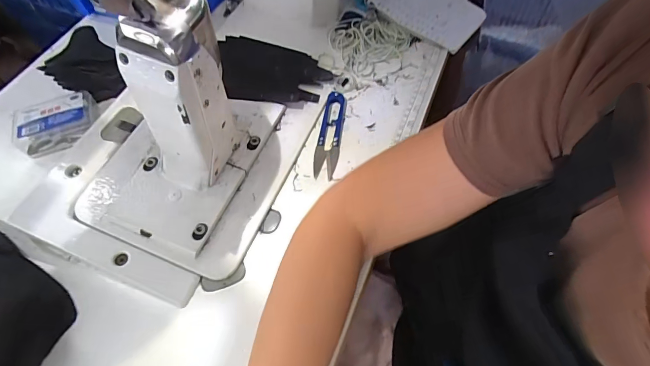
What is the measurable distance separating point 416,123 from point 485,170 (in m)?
0.198

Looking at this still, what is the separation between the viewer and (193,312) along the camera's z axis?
0.344m

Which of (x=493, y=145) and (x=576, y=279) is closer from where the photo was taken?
(x=576, y=279)

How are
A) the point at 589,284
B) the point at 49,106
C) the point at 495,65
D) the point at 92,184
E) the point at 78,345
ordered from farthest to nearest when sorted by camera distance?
1. the point at 495,65
2. the point at 49,106
3. the point at 92,184
4. the point at 78,345
5. the point at 589,284

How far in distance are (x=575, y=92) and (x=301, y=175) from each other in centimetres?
26.5

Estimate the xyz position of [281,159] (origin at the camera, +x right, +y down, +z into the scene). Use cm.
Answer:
(-4.8, -2.6, 41.7)

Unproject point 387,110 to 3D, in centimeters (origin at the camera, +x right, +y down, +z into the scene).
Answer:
(7.4, -8.6, 45.1)

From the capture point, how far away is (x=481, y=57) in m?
0.749

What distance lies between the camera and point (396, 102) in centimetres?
45.6

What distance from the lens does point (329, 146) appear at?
42.8 cm

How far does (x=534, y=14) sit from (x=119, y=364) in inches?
43.66

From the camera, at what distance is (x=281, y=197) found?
0.398 metres

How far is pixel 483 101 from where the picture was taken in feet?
0.829

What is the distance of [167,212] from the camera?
376mm

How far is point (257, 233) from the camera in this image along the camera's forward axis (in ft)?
1.245

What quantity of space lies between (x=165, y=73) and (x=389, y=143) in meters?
0.247

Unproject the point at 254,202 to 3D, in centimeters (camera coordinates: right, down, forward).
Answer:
(-7.3, 2.0, 39.1)

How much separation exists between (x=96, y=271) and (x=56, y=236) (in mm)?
53

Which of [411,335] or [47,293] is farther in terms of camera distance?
[411,335]

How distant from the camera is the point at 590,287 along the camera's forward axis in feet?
0.653

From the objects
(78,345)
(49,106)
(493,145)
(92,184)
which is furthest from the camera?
(49,106)

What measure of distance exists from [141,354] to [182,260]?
85mm

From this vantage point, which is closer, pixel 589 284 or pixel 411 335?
pixel 589 284
